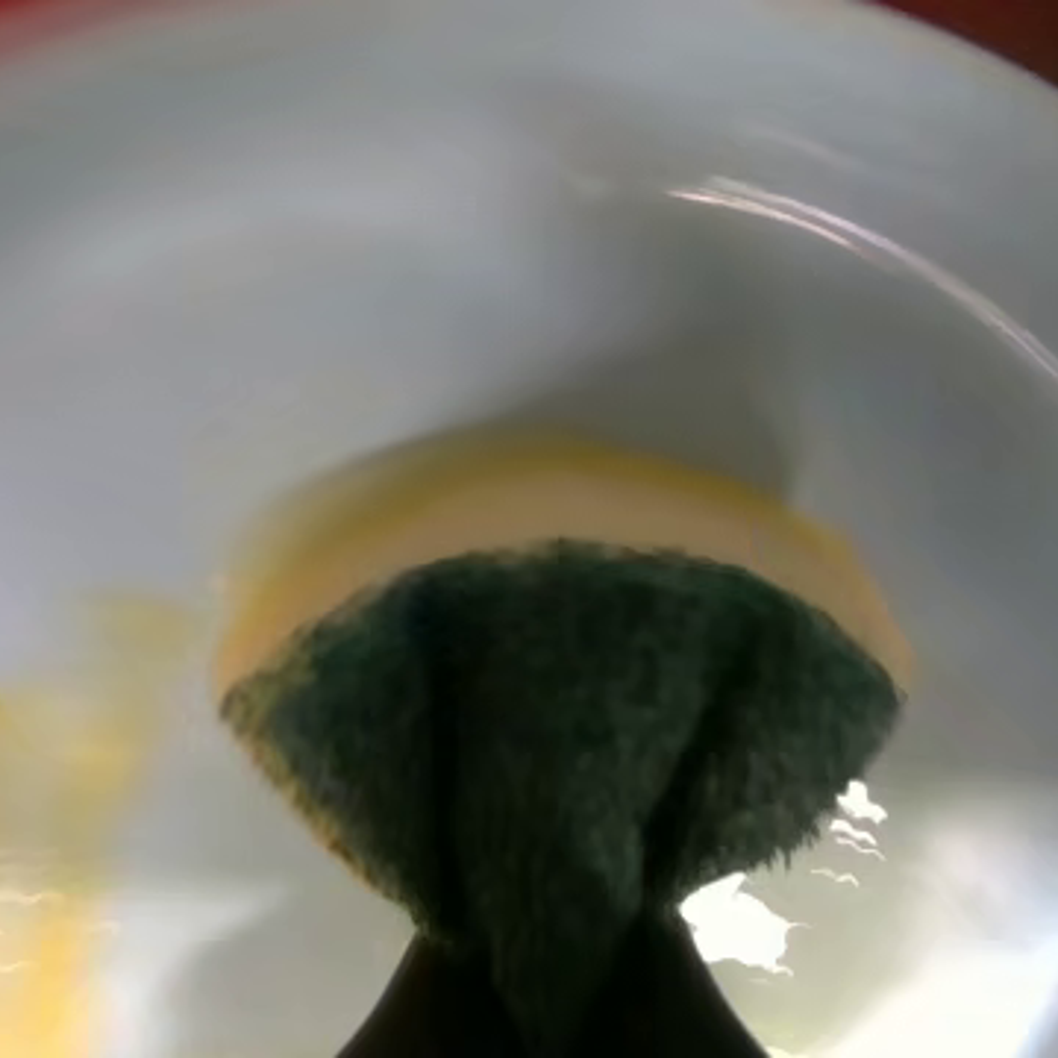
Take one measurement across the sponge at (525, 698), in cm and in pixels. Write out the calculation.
Actual size ≈ 5.0 cm
Edges: (351, 866), (744, 490)
Size in pixels = √((744 − 351)² + (866 − 490)²) = 544 px
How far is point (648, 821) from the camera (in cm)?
7.6
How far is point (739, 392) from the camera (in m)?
0.091
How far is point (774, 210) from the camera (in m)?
0.087
